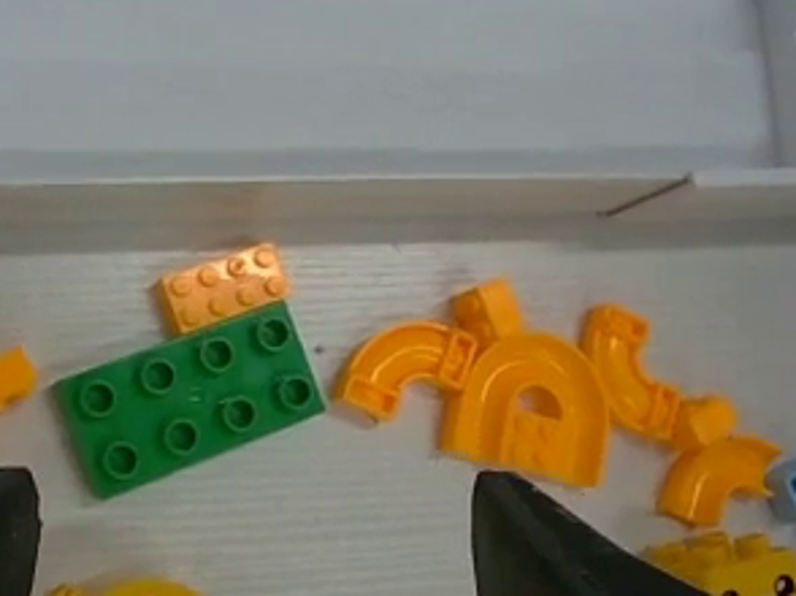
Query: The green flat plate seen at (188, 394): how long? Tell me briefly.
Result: The estimate for the length of the green flat plate seen at (188, 394) is 64 mm.
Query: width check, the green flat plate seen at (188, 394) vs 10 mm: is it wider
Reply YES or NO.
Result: YES
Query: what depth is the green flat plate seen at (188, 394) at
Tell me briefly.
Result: The distance between the lens and the green flat plate seen at (188, 394) is 266 mm.
